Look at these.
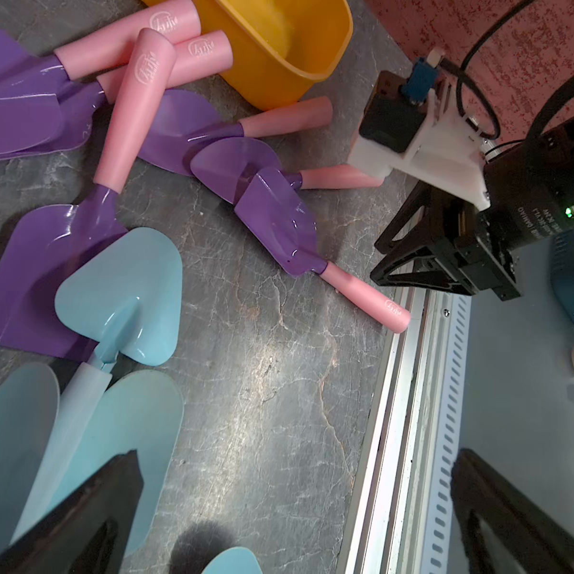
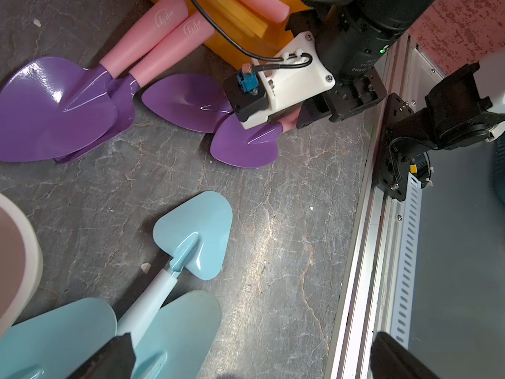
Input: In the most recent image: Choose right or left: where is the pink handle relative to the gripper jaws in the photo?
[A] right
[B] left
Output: [B]
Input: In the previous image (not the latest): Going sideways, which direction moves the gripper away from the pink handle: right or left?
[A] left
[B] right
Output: [A]
